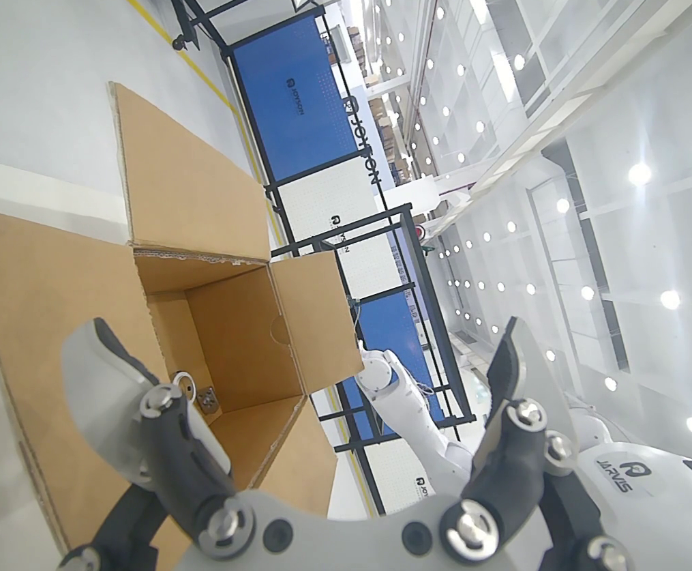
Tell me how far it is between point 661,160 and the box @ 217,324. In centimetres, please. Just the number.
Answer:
469.5
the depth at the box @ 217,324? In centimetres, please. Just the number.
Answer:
54.2
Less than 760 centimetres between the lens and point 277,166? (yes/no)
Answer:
yes
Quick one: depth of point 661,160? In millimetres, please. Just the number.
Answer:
3283
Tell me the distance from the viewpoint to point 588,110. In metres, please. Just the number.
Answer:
3.972
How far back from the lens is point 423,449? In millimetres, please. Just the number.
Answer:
741
